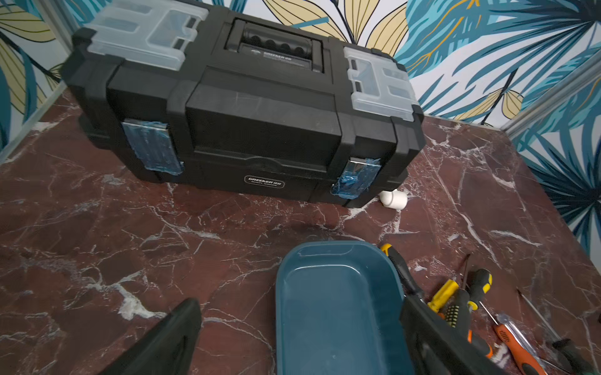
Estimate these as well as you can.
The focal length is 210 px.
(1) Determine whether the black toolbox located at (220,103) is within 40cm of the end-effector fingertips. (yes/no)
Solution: yes
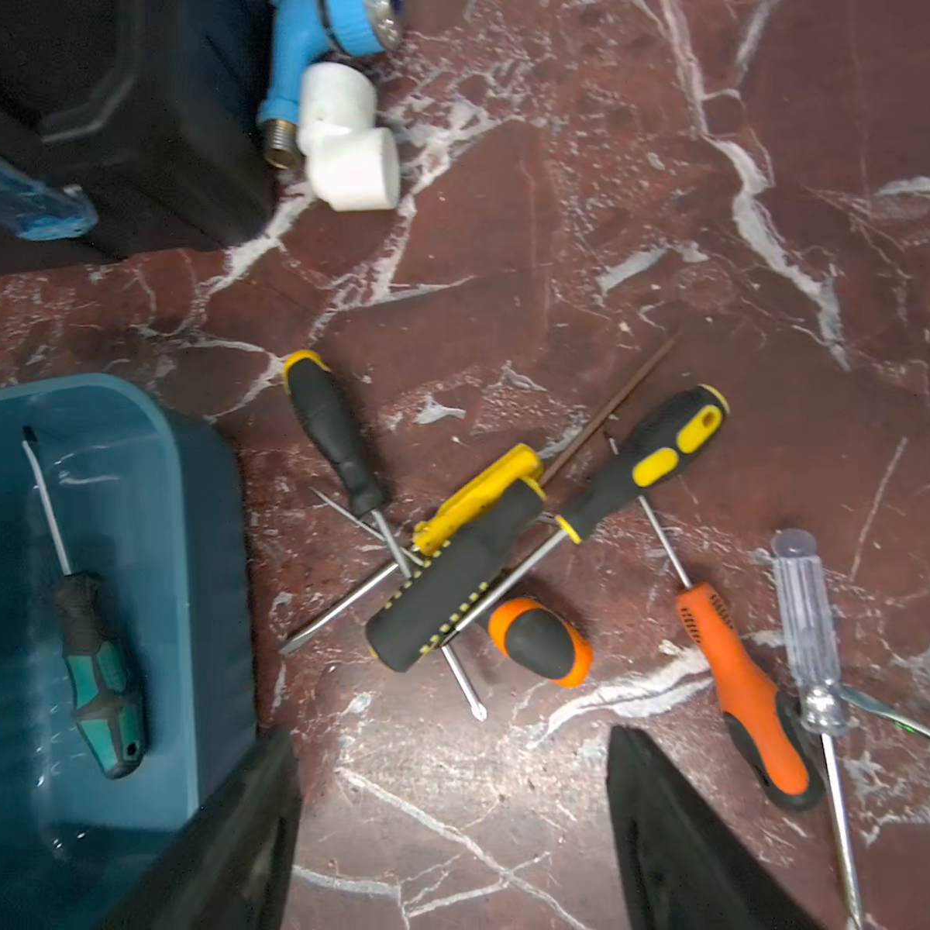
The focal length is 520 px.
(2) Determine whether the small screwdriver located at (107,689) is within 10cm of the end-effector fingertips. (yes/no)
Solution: no
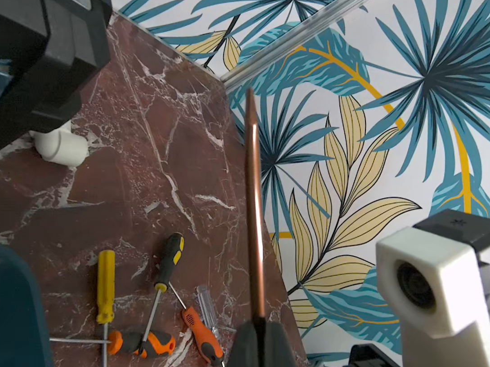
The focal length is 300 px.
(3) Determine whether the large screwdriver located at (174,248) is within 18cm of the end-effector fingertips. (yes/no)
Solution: no
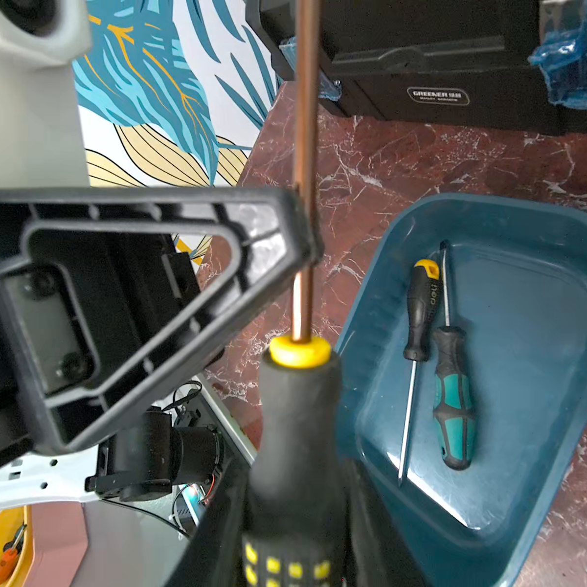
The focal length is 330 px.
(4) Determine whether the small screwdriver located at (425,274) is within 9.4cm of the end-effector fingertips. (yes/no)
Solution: no
